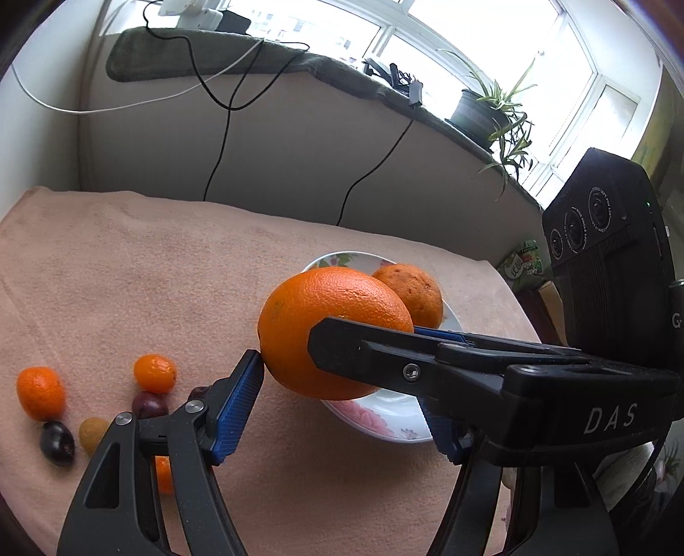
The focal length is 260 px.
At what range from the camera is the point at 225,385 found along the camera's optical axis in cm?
8.3

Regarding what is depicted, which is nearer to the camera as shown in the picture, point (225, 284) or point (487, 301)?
point (225, 284)

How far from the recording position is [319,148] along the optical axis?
370 mm

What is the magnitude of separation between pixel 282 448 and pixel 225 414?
3.65 inches

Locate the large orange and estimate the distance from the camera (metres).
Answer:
(314, 301), 0.102 metres

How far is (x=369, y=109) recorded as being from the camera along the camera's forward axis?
1.121ft

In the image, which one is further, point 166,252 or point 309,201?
point 309,201

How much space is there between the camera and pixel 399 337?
3.01 inches

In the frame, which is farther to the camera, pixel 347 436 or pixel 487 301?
pixel 487 301

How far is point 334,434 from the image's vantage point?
0.157m

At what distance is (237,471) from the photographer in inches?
4.55

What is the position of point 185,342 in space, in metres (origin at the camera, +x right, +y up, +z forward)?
(-0.104, -0.040, 0.156)

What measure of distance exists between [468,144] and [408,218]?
21.3cm

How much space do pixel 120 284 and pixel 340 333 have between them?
184 millimetres

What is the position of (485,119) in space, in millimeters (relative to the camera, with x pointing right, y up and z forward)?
(329, 361, 426)

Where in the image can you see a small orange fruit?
(164, 475)

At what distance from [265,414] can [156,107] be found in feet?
1.326

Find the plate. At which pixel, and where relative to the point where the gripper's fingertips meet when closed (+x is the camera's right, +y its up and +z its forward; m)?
(384, 427), offset (0.031, -0.057, 0.016)

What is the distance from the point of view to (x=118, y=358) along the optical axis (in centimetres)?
12.3

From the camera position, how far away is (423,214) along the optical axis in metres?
0.541
